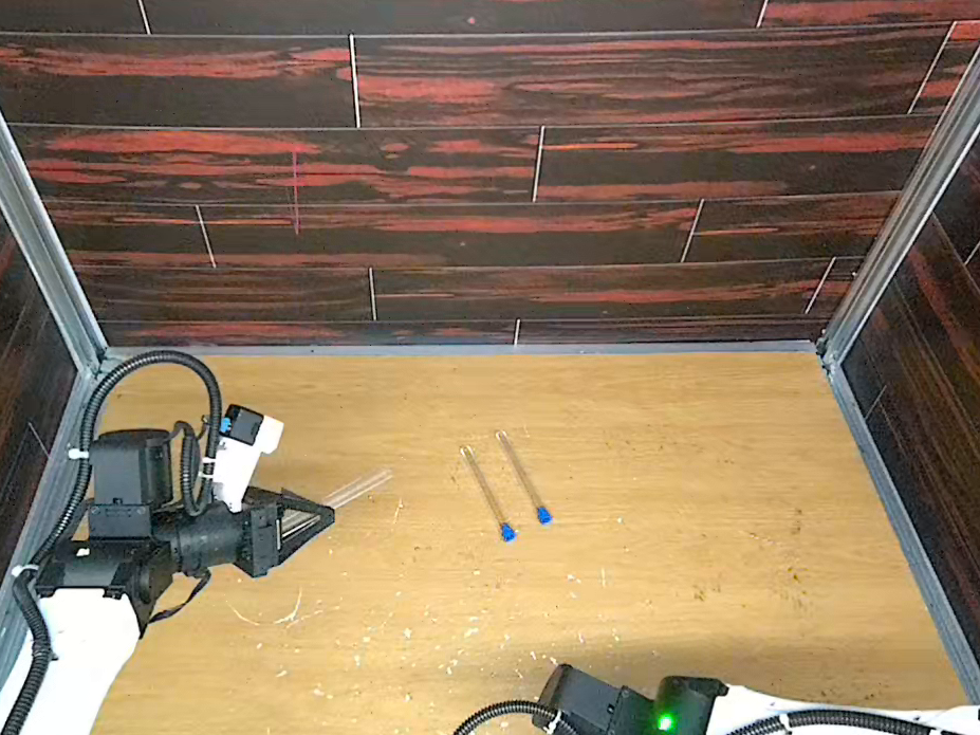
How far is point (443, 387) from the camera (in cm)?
117.6
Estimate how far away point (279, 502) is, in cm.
69.8
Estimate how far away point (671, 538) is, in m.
1.009
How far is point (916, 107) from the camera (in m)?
0.942
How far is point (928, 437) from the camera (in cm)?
102.5
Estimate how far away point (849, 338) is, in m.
1.210
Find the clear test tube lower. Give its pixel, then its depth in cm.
(466, 453), 108.2 cm
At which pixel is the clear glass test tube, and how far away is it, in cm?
(501, 438), 110.1 cm
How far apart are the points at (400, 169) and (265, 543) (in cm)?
54.0
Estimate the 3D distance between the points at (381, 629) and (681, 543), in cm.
40.2
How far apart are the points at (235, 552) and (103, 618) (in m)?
0.166
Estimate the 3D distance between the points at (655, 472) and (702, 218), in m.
0.353
